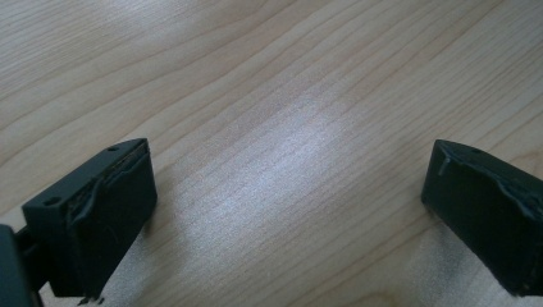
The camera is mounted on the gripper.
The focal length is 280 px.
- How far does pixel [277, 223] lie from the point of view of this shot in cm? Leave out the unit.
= 10
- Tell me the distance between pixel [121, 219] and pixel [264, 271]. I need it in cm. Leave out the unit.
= 5
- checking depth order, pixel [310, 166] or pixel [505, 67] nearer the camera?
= pixel [310, 166]
